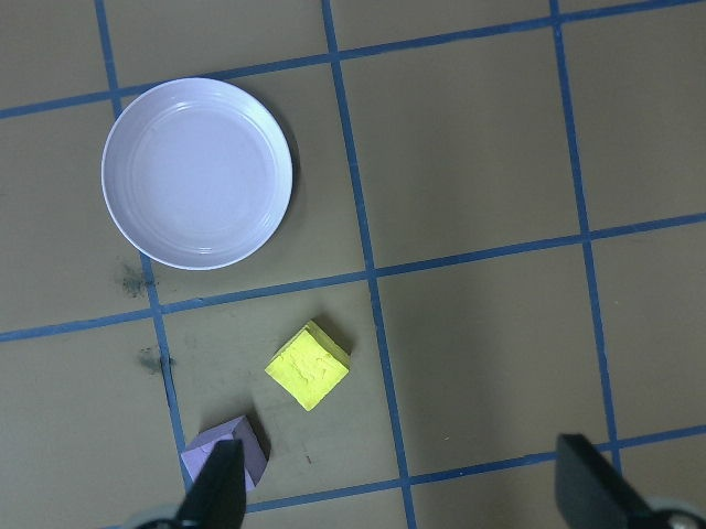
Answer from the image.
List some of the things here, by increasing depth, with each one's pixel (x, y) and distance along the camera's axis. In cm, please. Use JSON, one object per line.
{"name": "yellow block", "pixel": [311, 364], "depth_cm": 51.0}
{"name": "white plate", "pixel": [196, 174], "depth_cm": 55.3}

